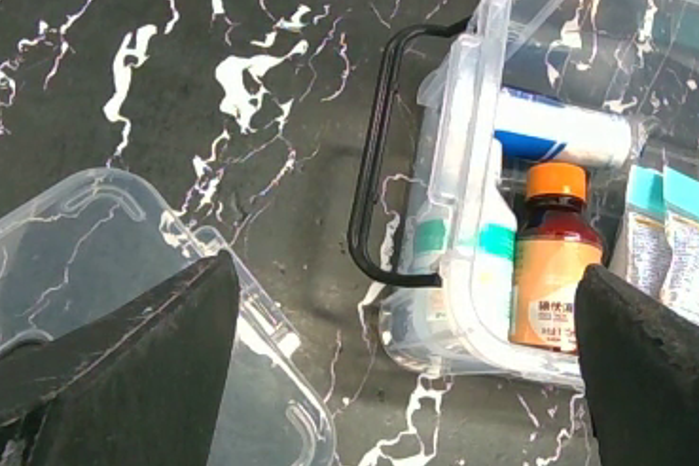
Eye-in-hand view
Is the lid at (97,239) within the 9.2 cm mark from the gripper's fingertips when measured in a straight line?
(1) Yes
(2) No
2
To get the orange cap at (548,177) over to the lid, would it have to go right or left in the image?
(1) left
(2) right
1
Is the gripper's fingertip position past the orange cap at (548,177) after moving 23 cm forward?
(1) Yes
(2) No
1
